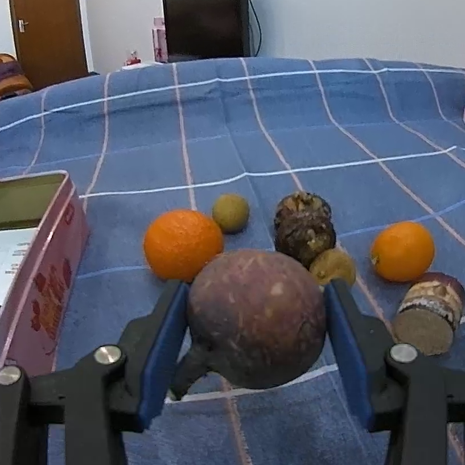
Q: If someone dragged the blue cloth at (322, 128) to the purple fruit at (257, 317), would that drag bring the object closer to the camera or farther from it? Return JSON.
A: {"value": "closer"}
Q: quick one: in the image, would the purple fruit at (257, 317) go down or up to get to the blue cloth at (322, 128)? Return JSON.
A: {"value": "up"}
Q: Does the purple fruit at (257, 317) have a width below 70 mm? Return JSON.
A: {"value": true}
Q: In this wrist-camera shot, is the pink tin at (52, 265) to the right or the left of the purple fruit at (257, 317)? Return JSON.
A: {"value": "left"}
